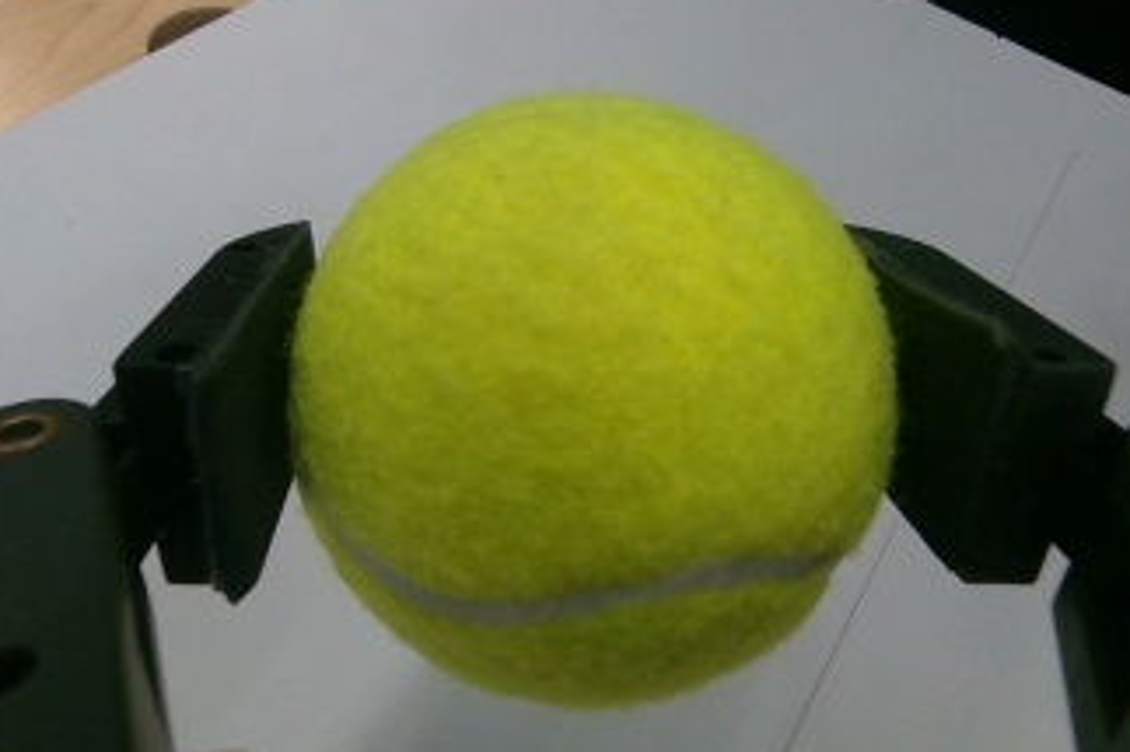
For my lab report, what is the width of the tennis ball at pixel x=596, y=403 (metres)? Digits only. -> 0.067
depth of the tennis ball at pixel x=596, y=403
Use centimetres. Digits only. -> 7.0
